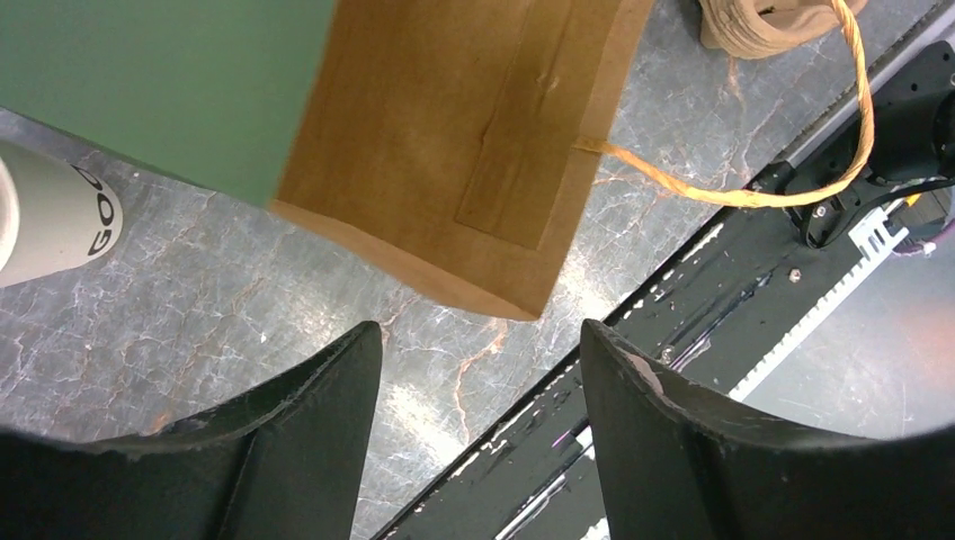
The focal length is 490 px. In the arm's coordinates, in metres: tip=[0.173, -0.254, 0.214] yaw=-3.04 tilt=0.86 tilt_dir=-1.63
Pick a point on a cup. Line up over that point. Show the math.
Cup: at (61, 213)
Where the gripper would land: (432, 287)
Gap right in the picture ~ -0.188 m
Gap up in the picture ~ 0.046 m
Picture right, in the arm's axes = (cos(yaw), sin(yaw)) = (cos(-3.04), sin(-3.04)) = (-0.995, -0.101)
Picture up, in the arm's axes = (-sin(yaw), cos(yaw)) = (0.101, -0.995)
Move = gap right * picture right + gap up * picture up = -0.188 * (-0.995, -0.101) + 0.046 * (0.101, -0.995) = (0.192, -0.027) m
Goal = tip + move = (0.173, -0.254) + (0.192, -0.027) = (0.365, -0.281) m
Distance to move = sqrt(0.192**2 + (-0.027)**2) = 0.194 m
Lined up before the move (within 0.02 m)? 0.194 >= 0.02, so no
